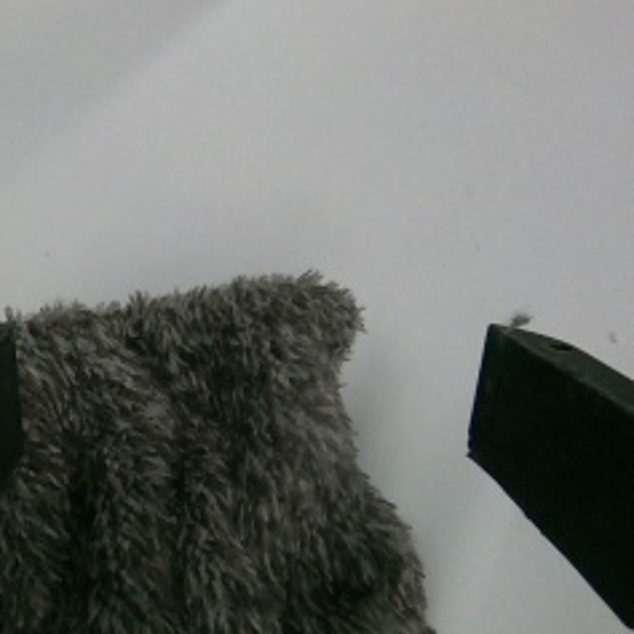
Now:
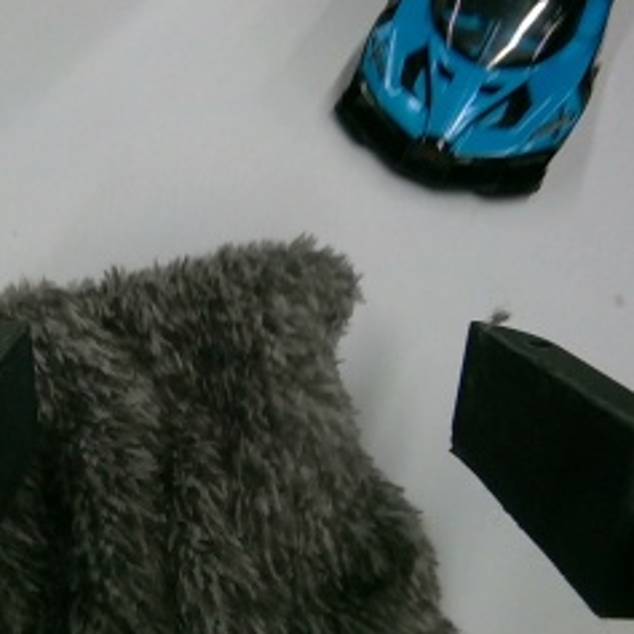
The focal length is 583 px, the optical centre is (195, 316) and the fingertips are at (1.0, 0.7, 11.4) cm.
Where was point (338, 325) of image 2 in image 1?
[340, 352]
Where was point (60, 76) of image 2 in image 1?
[93, 108]
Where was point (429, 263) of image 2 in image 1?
[432, 295]
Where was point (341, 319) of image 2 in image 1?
[343, 347]
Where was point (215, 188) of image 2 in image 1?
[234, 220]
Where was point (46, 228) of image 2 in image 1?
[77, 253]
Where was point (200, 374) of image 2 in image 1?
[212, 392]
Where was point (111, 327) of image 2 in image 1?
[133, 347]
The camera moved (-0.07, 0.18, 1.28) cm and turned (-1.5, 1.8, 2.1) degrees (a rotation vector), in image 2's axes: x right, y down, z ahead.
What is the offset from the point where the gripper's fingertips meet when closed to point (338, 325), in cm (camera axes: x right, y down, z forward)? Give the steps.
Same point in image 1: (340, 352)
Lens distortion: small
Without the rotation = (340, 352) rotated by (1.5, -1.8, -2.1) degrees = (321, 332)
Parallax in x = 321 − 338 = -17 px
Pixels from centre = 321 − 195 = 126 px
Depth = (focal length × move right − pixels from centre × move ahead) ÷ parallax = (583 × (-0.07) − 126 × 1.28) ÷ (-17) = (-40.81 − 161.28) ÷ (-17) = -202.09 ÷ (-17) = 11.9 cm
Right of the camera = (x − centre x) × depth ÷ focal length = (338 − 195) × 11.9 ÷ 583 = 2.9 cm
Down from the camera = (y − centre y) × depth ÷ focal length = (325 − 316) × 11.9 ÷ 583 = 0.2 cm
From the fingertips = (right, down, depth) − fingertips = (2.9, 0.2, 11.9) − (1.0, 0.7, 11.4) = (1.9, -0.5, 0.5) cm
If I closed now, would that point be between the fingertips? maybe
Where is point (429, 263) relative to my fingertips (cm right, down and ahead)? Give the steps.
Same point in image 1: (432, 295)
Lens distortion: small
Without the rotation = (432, 295) rotated by (1.5, -1.8, -2.1) degrees = (410, 272)
Parallax in x = 410 − 429 = -19 px
Pixels from centre = 410 − 195 = 215 px
Depth = (focal length × move right − pixels from centre × move ahead) ÷ parallax = (583 × (-0.07) − 215 × 1.28) ÷ (-19) = (-40.81 − 275.2) ÷ (-19) = -316.01 ÷ (-19) = 16.6 cm
Right of the camera = (x − centre x) × depth ÷ focal length = (429 − 195) × 16.6 ÷ 583 = 6.7 cm
Down from the camera = (y − centre y) × depth ÷ focal length = (263 − 316) × 16.6 ÷ 583 = -1.5 cm
From the fingertips = (right, down, depth) − fingertips = (6.7, -1.5, 16.6) − (1.0, 0.7, 11.4) = (5.7, -2.2, 5.2) cm
If I closed now, would that point be between the fingertips? no
